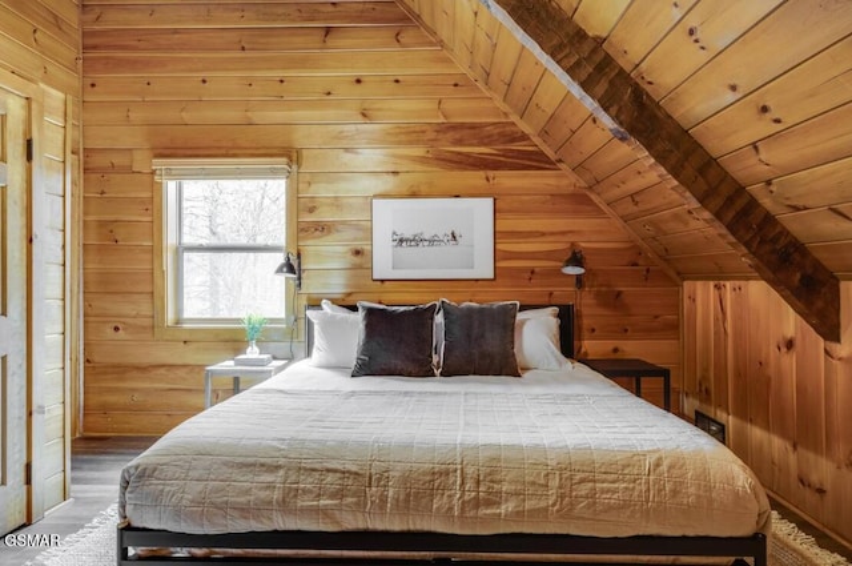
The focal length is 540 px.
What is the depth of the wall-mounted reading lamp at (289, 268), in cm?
347.3
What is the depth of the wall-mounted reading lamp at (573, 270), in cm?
338.1
